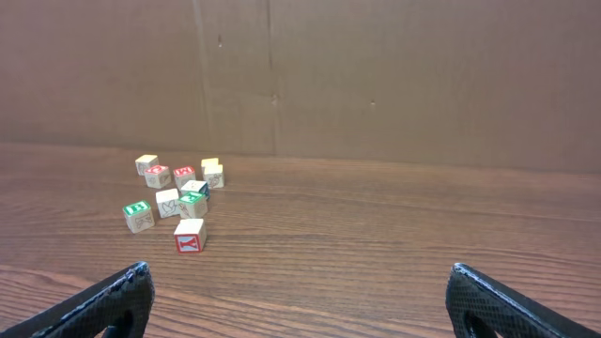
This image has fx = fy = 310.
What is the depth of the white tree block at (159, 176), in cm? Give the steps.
Physical span ≈ 4.3 cm
Edge pixels: (145, 176), (170, 176)
Span in the image = 170 - 145 = 25 px
Distance = focal length * physical span / span in the image = 310 * 4.3 / 25 = 53.3 cm
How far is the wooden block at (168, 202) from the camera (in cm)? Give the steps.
Physical span ≈ 3.8 cm
Edge pixels: (166, 191), (171, 215)
Span in the image = sqrt((171 - 166)^2 + (215 - 191)^2) = 25 px
Distance = focal length * physical span / span in the image = 310 * 3.8 / 25 = 47.1 cm
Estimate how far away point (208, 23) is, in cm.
56.2
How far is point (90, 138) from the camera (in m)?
0.738
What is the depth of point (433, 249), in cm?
37.6
